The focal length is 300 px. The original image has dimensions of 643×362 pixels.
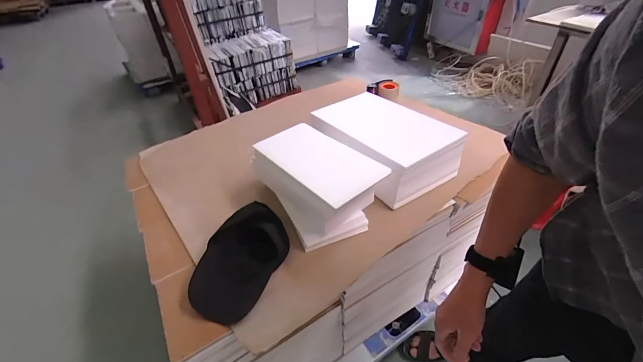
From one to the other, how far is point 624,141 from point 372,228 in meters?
0.610

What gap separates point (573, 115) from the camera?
0.825 feet

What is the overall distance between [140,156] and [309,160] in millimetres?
742

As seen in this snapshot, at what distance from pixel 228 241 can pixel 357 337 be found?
63.3cm

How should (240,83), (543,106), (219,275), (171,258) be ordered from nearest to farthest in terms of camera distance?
(543,106), (219,275), (171,258), (240,83)

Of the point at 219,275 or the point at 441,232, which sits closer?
the point at 219,275

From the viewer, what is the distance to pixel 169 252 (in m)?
0.759

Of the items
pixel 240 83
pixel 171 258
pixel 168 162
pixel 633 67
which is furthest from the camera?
pixel 240 83

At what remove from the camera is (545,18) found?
183.8cm

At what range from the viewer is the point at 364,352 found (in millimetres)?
1045

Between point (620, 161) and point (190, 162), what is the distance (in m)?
1.110

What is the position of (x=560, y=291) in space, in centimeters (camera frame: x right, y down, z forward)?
(38.8, 18.0, 49.0)

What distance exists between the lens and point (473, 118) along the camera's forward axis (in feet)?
8.463

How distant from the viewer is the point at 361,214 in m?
0.775

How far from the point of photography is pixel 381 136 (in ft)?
3.394

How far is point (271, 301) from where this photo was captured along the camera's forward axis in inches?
25.27

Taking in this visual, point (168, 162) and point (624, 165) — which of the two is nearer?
point (624, 165)

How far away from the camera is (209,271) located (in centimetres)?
65.1

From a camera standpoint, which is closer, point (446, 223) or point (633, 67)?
point (633, 67)

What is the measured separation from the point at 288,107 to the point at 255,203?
821mm

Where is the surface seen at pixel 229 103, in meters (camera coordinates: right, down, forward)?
(-0.666, -0.559, 2.177)

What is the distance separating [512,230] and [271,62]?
2391 mm

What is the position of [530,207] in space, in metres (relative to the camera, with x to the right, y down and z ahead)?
(0.298, 0.037, 0.431)
